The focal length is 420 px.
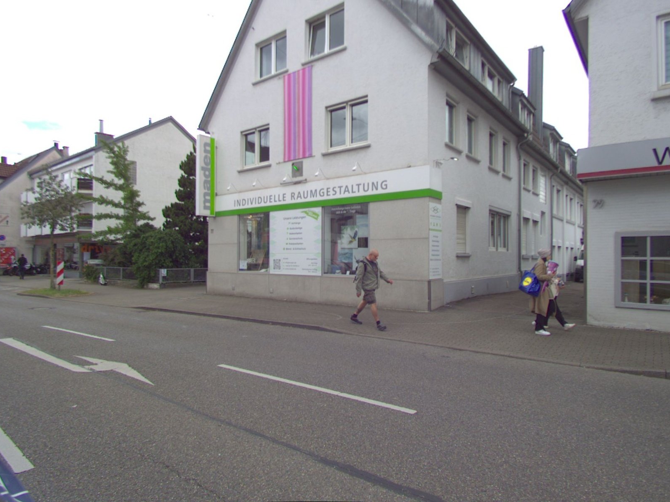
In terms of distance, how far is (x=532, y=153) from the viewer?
1997 centimetres

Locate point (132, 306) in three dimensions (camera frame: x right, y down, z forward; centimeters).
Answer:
(-697, 185, 1410)

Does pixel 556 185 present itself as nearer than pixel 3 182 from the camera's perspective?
Yes

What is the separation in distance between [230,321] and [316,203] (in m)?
4.75

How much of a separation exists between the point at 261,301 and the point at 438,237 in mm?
6367

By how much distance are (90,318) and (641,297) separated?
13092 millimetres

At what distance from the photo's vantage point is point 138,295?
17.5 meters

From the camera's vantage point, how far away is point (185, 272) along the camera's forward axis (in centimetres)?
2065

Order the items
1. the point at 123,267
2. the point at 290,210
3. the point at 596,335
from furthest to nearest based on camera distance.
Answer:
the point at 123,267 → the point at 290,210 → the point at 596,335

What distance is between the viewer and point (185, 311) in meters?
12.3

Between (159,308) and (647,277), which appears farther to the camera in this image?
(159,308)

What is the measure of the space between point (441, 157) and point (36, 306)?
14502 mm

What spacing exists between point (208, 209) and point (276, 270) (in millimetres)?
4159

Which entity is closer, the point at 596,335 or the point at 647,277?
the point at 596,335

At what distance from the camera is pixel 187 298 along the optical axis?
16.0 meters

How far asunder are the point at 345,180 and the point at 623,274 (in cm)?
730

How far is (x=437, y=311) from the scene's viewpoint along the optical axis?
11.0 meters

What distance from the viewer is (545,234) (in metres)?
22.6

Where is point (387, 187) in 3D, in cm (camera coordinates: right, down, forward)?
(148, -173, 1182)

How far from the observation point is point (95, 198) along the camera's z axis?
29.6 metres

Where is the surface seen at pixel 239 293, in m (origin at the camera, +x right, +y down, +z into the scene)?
(-3.59, 1.56, 15.58)

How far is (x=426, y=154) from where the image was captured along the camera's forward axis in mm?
11262

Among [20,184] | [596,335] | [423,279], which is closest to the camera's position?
[596,335]
